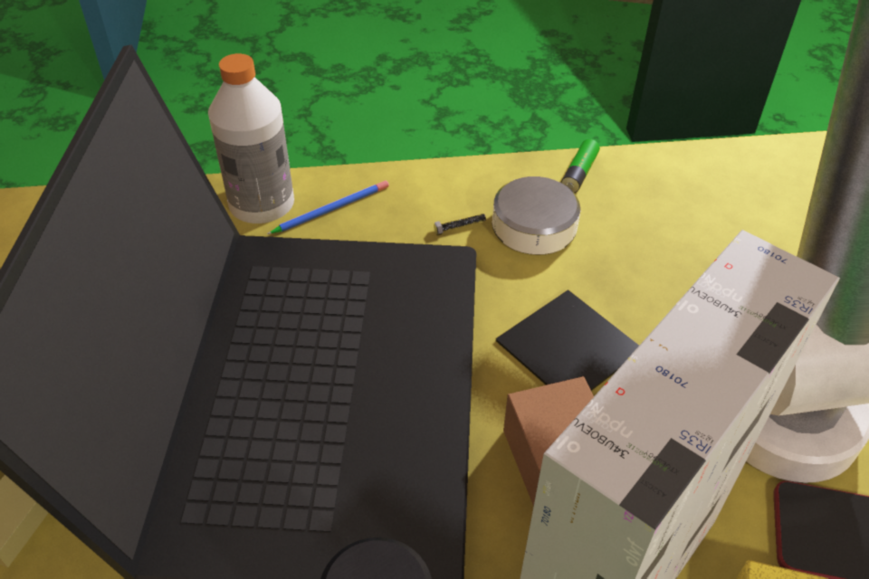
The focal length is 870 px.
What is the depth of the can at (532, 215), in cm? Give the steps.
Actual span ≈ 8.2 cm
Opposite edges: (492, 215), (578, 215)
Span in the image = 578 − 492 = 86 px
Distance from the camera = focal length × actual span ÷ span in the image = 870 × 8.2 ÷ 86 = 83.0 cm
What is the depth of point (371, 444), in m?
0.69
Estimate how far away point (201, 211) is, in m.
0.78
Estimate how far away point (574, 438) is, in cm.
38.9
